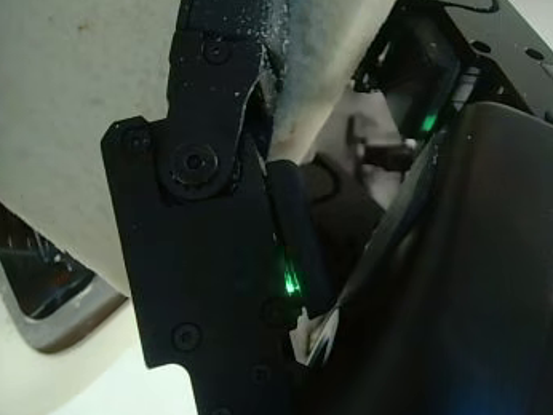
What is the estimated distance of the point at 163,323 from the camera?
2.96 inches

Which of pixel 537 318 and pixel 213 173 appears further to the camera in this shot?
pixel 213 173

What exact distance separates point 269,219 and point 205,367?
0.025 metres

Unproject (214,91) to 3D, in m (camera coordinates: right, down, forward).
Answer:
(-0.010, -0.019, 0.080)

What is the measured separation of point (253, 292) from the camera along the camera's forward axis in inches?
2.93

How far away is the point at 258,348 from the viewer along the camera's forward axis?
0.073 metres

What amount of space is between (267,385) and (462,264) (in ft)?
0.113

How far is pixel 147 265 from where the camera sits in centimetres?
7.7

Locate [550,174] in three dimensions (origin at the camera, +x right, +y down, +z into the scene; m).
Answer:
(0.040, -0.005, 0.067)

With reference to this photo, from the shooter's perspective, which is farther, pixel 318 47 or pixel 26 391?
pixel 26 391

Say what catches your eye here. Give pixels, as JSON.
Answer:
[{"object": "bread slice", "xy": [80, 43]}]

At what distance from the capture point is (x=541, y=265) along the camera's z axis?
0.058m

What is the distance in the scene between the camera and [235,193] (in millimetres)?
77

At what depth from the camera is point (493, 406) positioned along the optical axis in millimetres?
51

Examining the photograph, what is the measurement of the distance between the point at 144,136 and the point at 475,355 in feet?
0.191

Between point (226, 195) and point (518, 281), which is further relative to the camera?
point (226, 195)

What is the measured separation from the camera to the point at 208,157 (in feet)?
0.254
